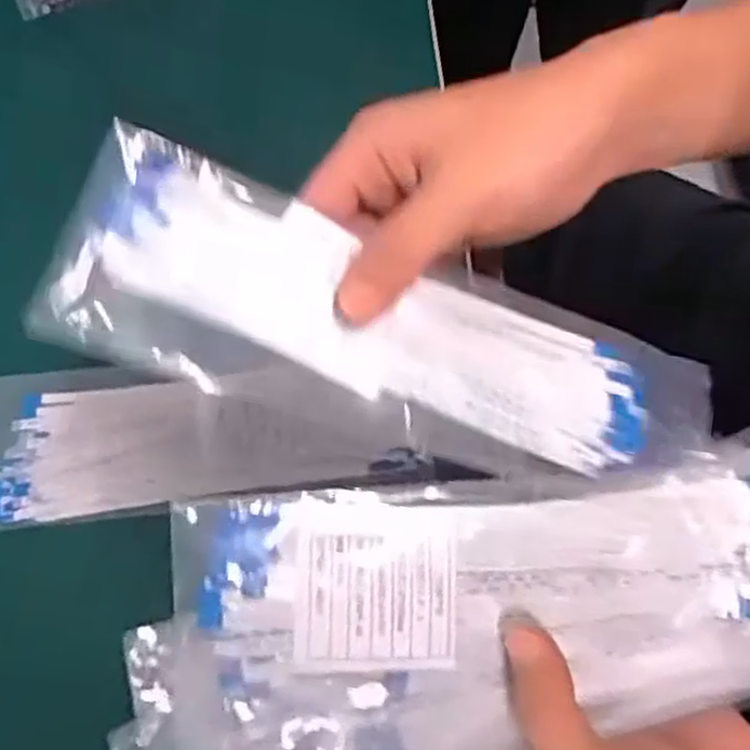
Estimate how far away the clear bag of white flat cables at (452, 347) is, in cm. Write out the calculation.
Edge pixels: (85, 182), (704, 446)
True size ≈ 24.7 cm
Apparent size = √((704 - 85)² + (446 - 182)²) = 673 px
Focal length ≈ 830 px
Distance from the camera = focal length · true size / apparent size = 830 · 24.7 / 673 = 30.5 cm
